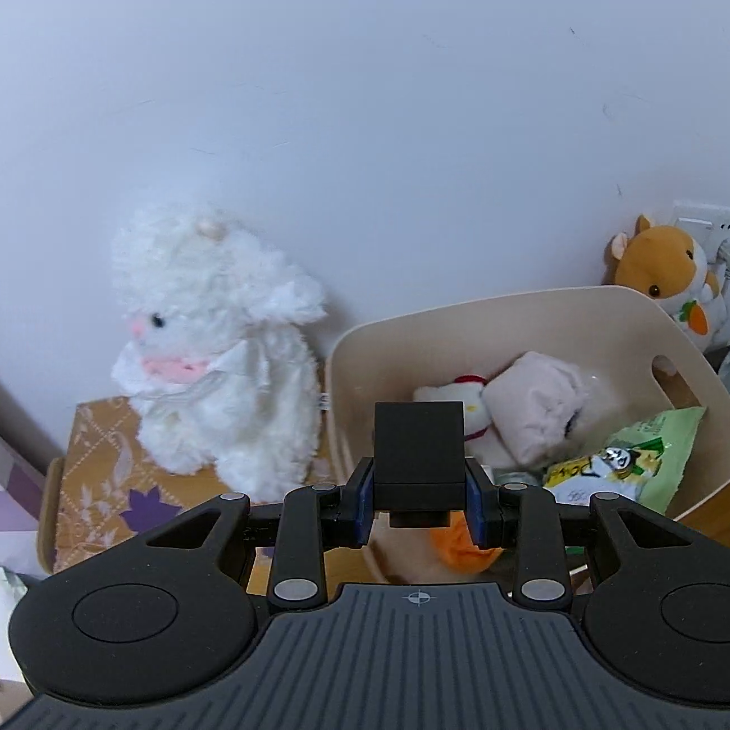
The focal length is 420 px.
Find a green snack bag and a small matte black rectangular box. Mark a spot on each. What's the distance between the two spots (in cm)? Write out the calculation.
Green snack bag: pixel (640, 462), depth ≈ 27.1 cm
Small matte black rectangular box: pixel (419, 439), depth ≈ 13.1 cm
Gap in the image plane ≈ 16.6 cm
Depth gap = 27.1 - 13.1 = 14.0 cm
Distance = √(gap in the image plane² + depth gap²) = √(16.6² + 14.0²) = 21.7 cm
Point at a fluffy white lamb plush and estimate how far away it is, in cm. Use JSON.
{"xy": [217, 368], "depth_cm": 25.0}
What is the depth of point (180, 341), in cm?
23.6
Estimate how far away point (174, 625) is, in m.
0.046
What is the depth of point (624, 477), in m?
0.263
